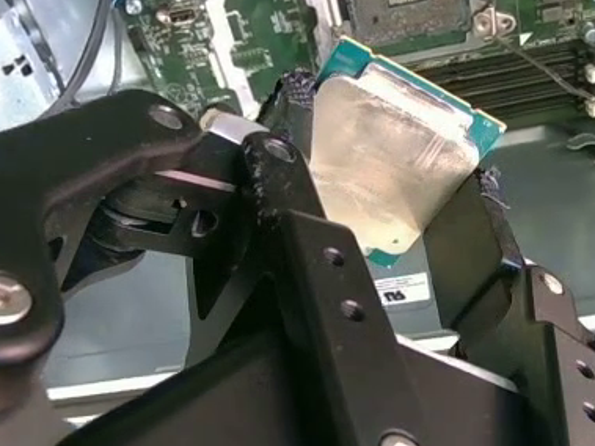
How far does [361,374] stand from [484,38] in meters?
0.274

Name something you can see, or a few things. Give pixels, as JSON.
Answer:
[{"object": "thin lever wire", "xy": [548, 73]}]

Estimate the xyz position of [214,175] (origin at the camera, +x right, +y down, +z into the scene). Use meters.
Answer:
(-0.014, -0.008, 0.110)

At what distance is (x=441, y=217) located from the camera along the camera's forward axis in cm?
15.1

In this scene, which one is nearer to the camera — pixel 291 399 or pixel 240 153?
pixel 291 399

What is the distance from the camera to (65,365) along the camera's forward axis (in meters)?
0.279

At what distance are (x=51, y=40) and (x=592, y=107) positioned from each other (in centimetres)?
29.1

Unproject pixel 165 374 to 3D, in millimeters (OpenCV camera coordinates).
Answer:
(-52, 60, 254)

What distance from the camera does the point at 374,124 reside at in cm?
14.0

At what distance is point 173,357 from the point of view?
263 mm

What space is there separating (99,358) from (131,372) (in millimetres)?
22

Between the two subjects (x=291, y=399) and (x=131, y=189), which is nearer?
(x=291, y=399)

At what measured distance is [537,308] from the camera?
0.107 m

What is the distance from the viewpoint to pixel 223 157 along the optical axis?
0.114 m

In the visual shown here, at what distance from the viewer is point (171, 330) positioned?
11.04 inches

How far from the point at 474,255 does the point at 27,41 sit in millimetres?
209

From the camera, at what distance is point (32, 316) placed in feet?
0.210

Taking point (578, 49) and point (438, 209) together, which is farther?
point (578, 49)
